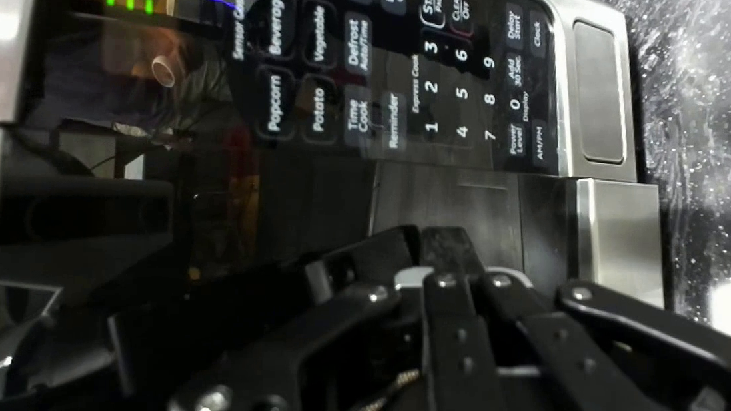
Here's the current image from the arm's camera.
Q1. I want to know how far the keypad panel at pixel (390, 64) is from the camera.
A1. around 17.9 cm

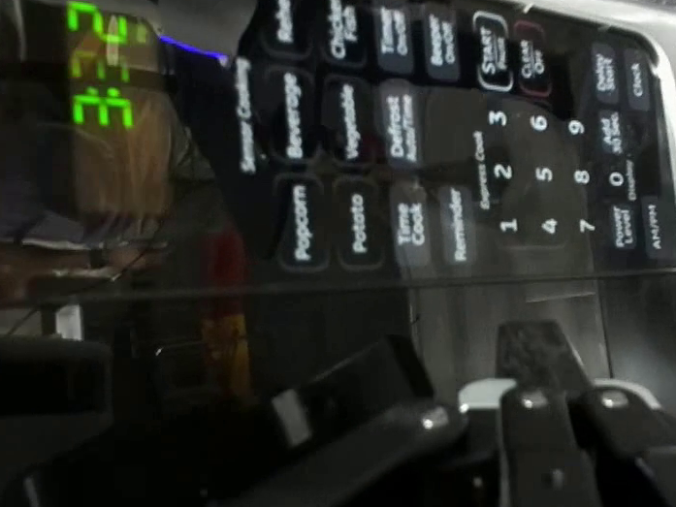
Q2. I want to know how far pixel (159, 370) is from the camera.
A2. around 15.0 cm

